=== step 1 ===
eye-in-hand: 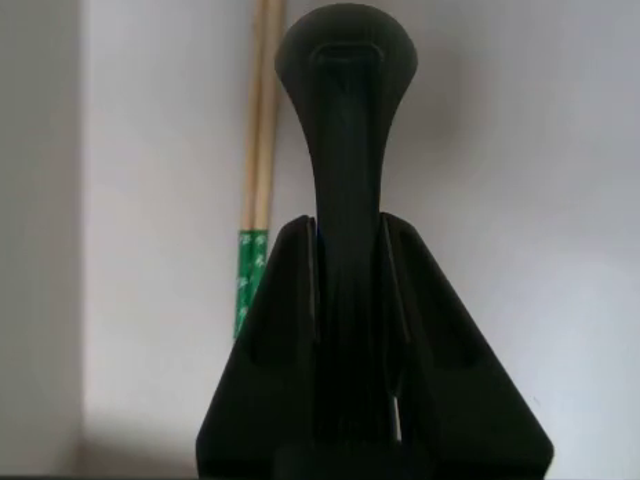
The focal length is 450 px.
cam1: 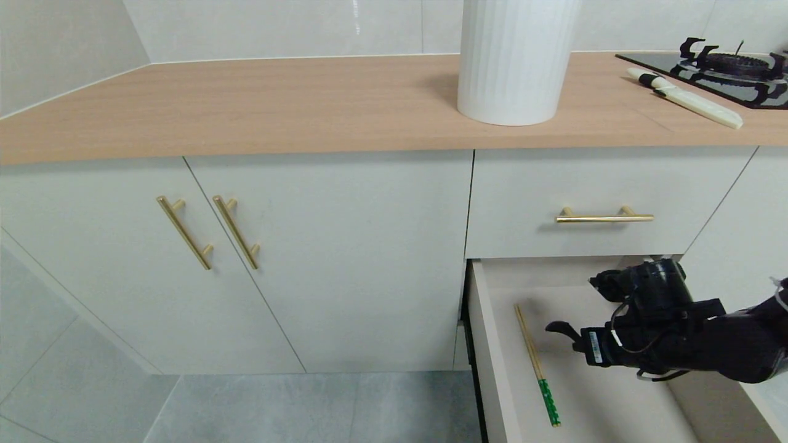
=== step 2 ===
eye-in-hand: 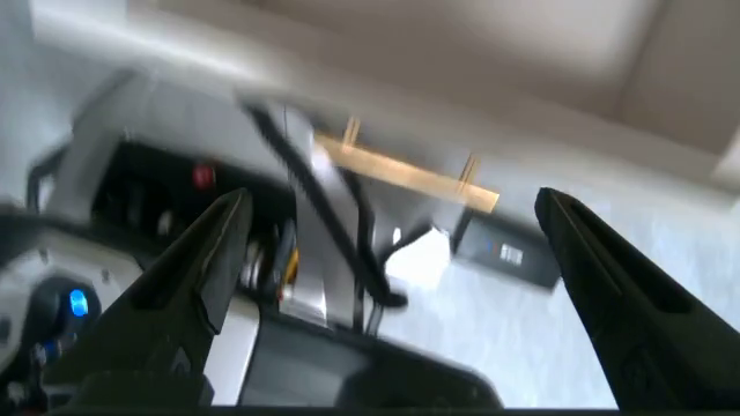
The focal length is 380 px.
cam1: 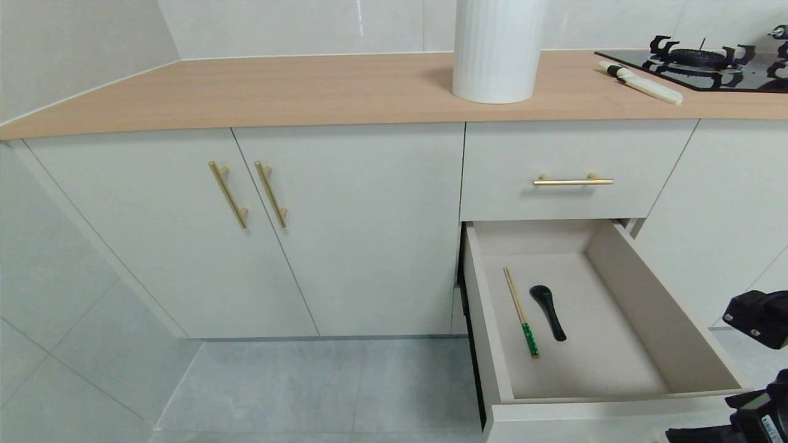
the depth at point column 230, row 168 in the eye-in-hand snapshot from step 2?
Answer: Measured from the camera, point column 230, row 168 in the eye-in-hand snapshot from step 2 is 48.8 cm away.
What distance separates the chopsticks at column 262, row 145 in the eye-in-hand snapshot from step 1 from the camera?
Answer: Looking through the camera, the chopsticks at column 262, row 145 in the eye-in-hand snapshot from step 1 is about 22.3 cm away.
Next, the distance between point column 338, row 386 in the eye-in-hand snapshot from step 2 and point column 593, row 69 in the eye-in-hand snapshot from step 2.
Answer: Measured point to point, point column 338, row 386 in the eye-in-hand snapshot from step 2 and point column 593, row 69 in the eye-in-hand snapshot from step 2 are 36.3 cm apart.
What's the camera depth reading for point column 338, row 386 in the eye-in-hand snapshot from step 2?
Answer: The distance between the lens and point column 338, row 386 in the eye-in-hand snapshot from step 2 is 30.4 cm.
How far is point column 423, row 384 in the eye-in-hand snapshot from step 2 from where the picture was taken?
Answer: In camera coordinates, point column 423, row 384 in the eye-in-hand snapshot from step 2 has a depth of 30.0 cm.
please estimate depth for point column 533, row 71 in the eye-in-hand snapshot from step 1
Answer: The range from the camera to point column 533, row 71 in the eye-in-hand snapshot from step 1 is 21.7 cm.
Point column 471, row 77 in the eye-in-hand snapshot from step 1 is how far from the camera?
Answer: The camera is separated from point column 471, row 77 in the eye-in-hand snapshot from step 1 by 22.1 cm.
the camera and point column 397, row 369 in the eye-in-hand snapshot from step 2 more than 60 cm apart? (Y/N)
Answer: N.
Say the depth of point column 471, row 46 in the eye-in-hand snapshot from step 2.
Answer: Looking through the camera, point column 471, row 46 in the eye-in-hand snapshot from step 2 is about 35.6 cm away.
